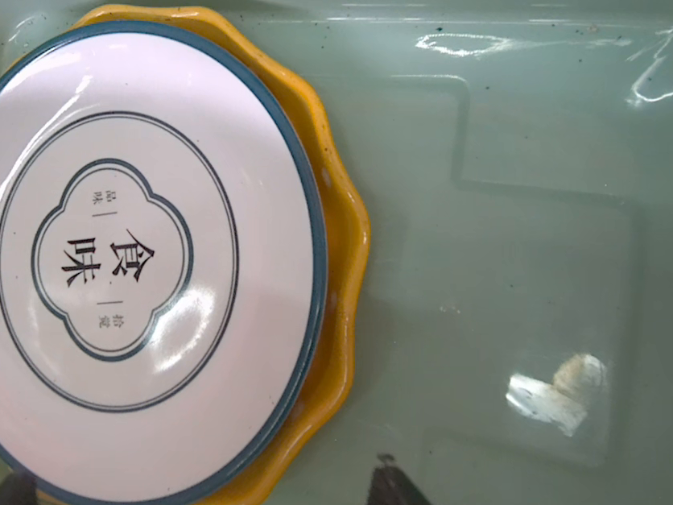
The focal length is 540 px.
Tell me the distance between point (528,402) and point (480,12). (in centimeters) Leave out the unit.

12.7

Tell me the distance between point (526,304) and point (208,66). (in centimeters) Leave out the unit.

13.6

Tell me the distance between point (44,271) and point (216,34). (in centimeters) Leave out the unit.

11.9

